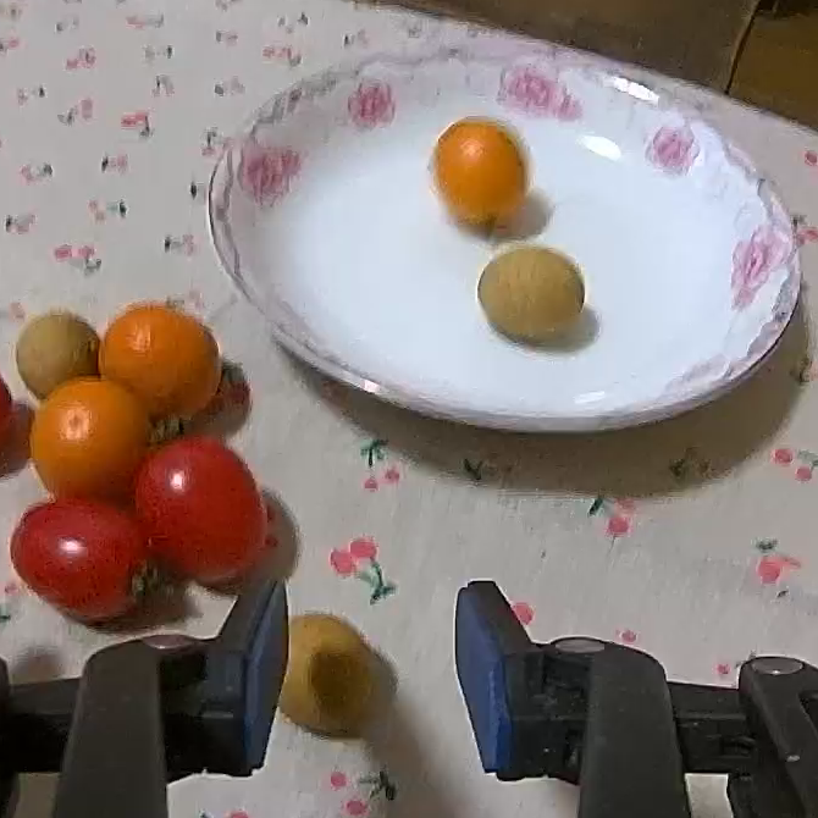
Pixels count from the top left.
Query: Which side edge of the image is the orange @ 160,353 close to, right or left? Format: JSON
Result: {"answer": "left"}
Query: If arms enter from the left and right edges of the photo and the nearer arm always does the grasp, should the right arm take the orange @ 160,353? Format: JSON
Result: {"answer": "no"}
